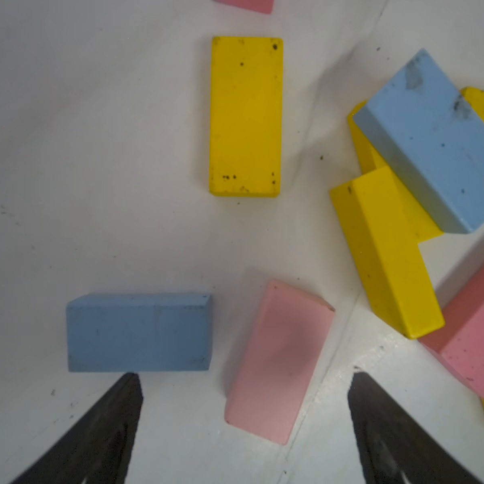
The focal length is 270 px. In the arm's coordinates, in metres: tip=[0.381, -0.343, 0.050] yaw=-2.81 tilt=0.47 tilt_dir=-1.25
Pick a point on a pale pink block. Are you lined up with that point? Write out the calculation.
Pale pink block: at (294, 318)
Going straight down, the gripper lands at: (246, 363)
Offset right in the image ≈ 0.020 m
Offset up in the image ≈ 0.018 m
Image right, in the arm's axes = (cos(yaw), sin(yaw)) = (cos(-2.81), sin(-2.81)) = (-0.946, -0.326)
Image up, in the arm's axes = (-sin(yaw), cos(yaw)) = (0.326, -0.946)
Move = offset right · image right + offset up · image up = 0.020 · (-0.946, -0.326) + 0.018 · (0.326, -0.946) = (-0.013, -0.024) m
Goal = tip + move = (0.381, -0.343) + (-0.013, -0.024) = (0.368, -0.367) m
Distance to move = √((-0.013)² + (-0.024)²) = 0.027 m
Lined up (within 0.02 m)? 0.027 ≥ 0.02, so no
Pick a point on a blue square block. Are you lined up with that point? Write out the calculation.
Blue square block: at (418, 122)
Going straight down, the gripper lands at: (246, 363)
Offset right in the image ≈ 0.060 m
Offset up in the image ≈ 0.088 m
Image right, in the arm's axes = (cos(yaw), sin(yaw)) = (cos(-2.81), sin(-2.81)) = (-0.946, -0.326)
Image up, in the arm's axes = (-sin(yaw), cos(yaw)) = (0.326, -0.946)
Move = offset right · image right + offset up · image up = 0.060 · (-0.946, -0.326) + 0.088 · (0.326, -0.946) = (-0.028, -0.103) m
Goal = tip + move = (0.381, -0.343) + (-0.028, -0.103) = (0.353, -0.446) m
Distance to move = √((-0.028)² + (-0.103)²) = 0.107 m
Lined up (within 0.02 m)? 0.107 ≥ 0.02, so no
